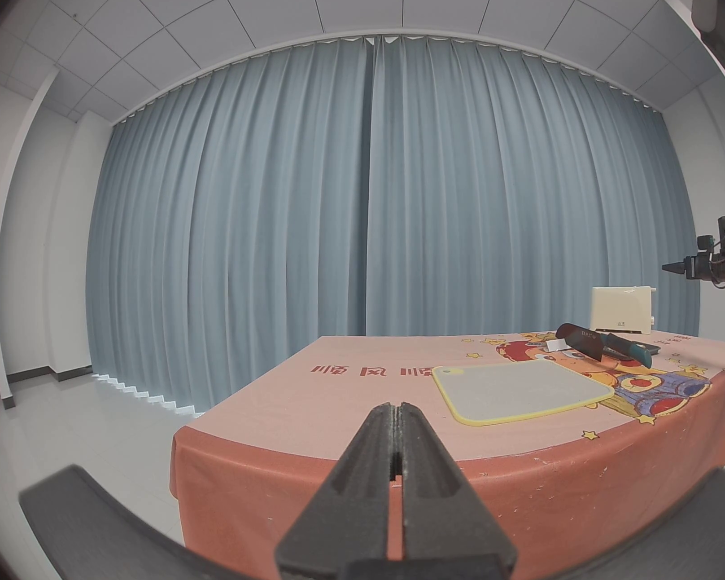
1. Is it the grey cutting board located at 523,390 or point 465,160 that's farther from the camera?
Point 465,160
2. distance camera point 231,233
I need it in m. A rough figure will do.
Approximately 1.37 metres
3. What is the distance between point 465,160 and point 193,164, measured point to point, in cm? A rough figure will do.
Approximately 191 centimetres
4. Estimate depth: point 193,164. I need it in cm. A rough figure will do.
Approximately 143 centimetres
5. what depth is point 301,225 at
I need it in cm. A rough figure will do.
Approximately 130 centimetres
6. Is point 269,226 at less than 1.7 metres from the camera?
Yes
